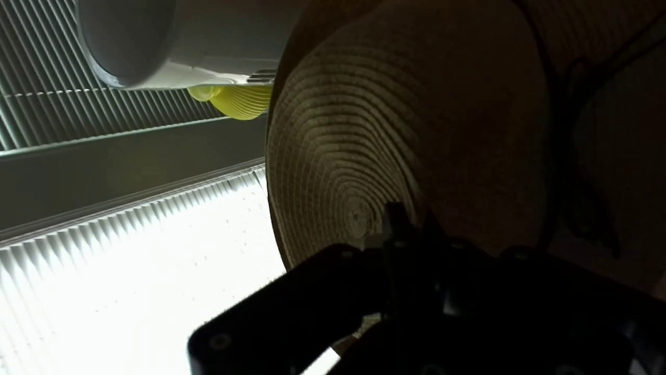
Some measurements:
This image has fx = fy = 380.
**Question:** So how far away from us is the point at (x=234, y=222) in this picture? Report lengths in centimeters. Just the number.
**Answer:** 113.7

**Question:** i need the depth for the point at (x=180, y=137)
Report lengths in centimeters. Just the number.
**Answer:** 105.4

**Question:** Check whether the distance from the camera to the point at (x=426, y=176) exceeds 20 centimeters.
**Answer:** No

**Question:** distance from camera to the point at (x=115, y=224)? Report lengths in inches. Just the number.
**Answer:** 35.0

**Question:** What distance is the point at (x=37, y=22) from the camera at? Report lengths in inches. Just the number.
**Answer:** 32.6

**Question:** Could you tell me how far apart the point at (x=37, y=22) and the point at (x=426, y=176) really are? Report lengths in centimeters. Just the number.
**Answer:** 102.1

